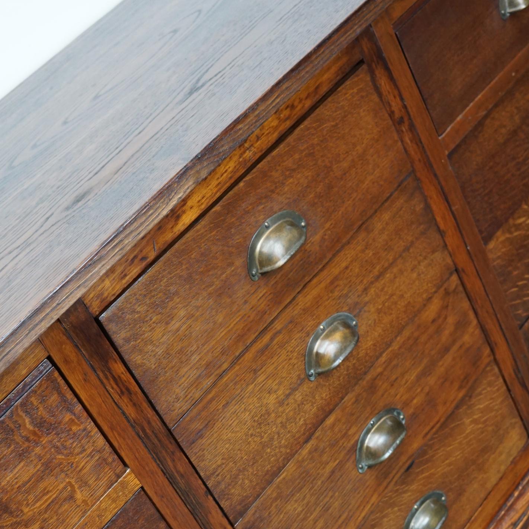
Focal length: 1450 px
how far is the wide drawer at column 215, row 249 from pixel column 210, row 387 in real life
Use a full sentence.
The actual distance between pixel column 210, row 387 and the wide drawer at column 215, row 249 is close to 0.16 m.
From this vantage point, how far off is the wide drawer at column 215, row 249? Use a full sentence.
The wide drawer at column 215, row 249 is at a depth of 1.65 m.
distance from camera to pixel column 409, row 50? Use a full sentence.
Pixel column 409, row 50 has a depth from the camera of 1.83 m.
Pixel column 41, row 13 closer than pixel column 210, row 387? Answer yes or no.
no
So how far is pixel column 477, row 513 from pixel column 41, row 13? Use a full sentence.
As the crow flies, pixel column 477, row 513 to pixel column 41, row 13 is 1.01 m.
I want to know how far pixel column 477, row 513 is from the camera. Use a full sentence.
Pixel column 477, row 513 appears at a camera distance of 2.13 m.
